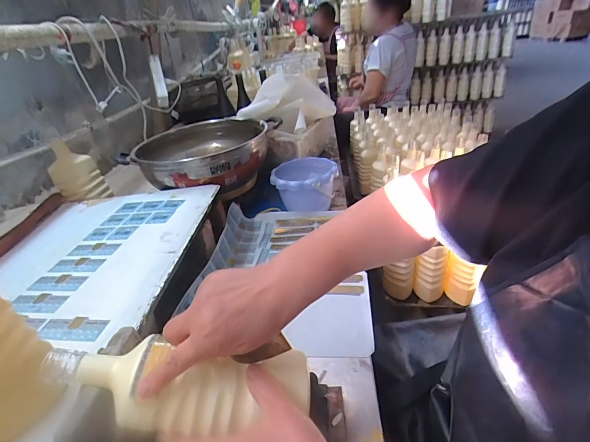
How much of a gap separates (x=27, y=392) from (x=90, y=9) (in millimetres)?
1452

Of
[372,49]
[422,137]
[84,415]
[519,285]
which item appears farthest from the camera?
[372,49]

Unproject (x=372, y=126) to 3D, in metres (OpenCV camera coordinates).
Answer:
(0.404, -0.494, 1.792)

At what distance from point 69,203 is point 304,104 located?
66.3 cm

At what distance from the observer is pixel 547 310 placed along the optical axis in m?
0.23

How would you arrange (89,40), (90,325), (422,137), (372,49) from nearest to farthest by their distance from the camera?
(90,325), (89,40), (422,137), (372,49)

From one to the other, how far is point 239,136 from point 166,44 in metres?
0.63

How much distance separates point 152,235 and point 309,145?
0.61 meters

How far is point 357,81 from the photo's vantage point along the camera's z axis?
2492mm

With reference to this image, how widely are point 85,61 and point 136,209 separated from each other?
0.48m

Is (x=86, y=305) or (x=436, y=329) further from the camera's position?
(x=436, y=329)

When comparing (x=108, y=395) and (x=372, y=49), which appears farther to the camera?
(x=372, y=49)

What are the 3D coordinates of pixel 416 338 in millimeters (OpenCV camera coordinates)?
(193, 186, 544)

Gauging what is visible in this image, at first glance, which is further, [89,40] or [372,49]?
[372,49]

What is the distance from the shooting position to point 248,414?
29.6cm

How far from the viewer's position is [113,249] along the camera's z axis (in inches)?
23.20

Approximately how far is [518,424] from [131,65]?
5.516 ft

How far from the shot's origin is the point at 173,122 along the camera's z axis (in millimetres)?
2050

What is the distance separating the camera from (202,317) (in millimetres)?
300

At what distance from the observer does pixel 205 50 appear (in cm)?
245.3

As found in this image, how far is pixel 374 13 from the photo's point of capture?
2159 millimetres

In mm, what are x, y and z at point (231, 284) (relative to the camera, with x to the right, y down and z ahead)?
(-59, 59, 318)

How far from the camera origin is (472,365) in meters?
0.28
